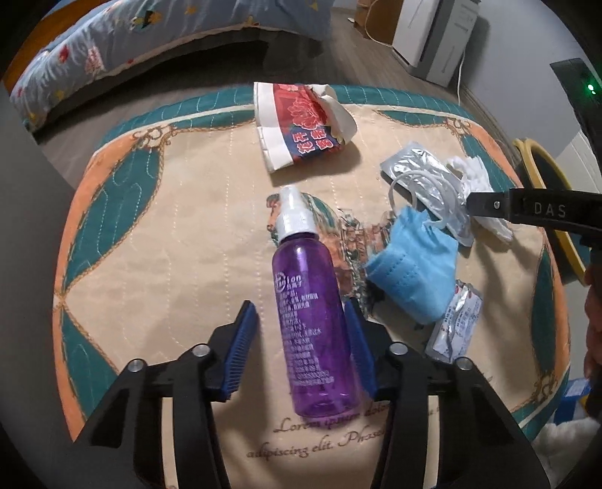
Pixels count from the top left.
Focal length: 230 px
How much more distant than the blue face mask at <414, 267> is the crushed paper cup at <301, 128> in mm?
64
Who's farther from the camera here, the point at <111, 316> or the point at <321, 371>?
point at <111, 316>
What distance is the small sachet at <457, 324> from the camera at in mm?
114
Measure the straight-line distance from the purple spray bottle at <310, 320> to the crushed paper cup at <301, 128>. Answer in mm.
140
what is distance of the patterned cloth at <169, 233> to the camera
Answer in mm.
139
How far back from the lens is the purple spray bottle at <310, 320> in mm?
99
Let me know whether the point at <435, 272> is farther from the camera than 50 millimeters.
Yes
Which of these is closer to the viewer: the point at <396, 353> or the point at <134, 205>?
point at <396, 353>
